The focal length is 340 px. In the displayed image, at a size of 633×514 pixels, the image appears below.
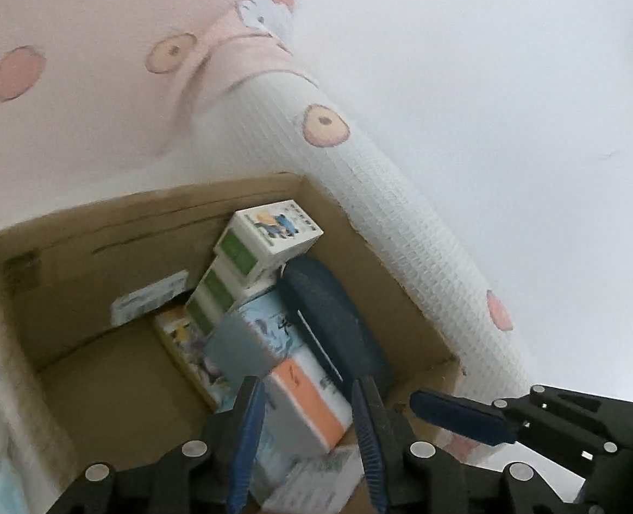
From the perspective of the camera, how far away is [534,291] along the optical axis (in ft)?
1.304

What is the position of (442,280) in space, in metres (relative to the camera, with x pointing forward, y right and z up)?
(0.327, 0.129, -0.021)

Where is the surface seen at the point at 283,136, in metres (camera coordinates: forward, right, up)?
(0.363, -0.036, 0.138)

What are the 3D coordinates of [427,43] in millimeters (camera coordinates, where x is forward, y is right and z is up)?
(381, 151, 305)

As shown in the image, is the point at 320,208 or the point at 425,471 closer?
the point at 425,471

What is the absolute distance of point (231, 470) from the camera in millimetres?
71

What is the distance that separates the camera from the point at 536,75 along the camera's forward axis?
32.9 centimetres

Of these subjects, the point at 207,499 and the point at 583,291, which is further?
the point at 583,291

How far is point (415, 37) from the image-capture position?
0.384 metres

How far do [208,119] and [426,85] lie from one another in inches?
11.51

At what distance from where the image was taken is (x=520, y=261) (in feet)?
1.316

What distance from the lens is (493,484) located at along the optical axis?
6.3 centimetres

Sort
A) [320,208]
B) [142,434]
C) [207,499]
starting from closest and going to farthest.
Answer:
[207,499] < [142,434] < [320,208]

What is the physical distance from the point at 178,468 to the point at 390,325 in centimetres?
28.1

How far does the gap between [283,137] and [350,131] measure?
3.14 inches

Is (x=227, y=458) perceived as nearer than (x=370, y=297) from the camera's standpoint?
Yes

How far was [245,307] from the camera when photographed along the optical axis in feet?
0.929

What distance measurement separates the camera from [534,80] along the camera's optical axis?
33.2cm

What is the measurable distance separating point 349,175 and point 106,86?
353 mm

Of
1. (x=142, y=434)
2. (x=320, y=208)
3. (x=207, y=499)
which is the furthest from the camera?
(x=320, y=208)

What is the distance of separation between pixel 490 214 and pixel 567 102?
0.670 feet

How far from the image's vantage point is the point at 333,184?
1.152 feet

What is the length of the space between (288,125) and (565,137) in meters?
0.356
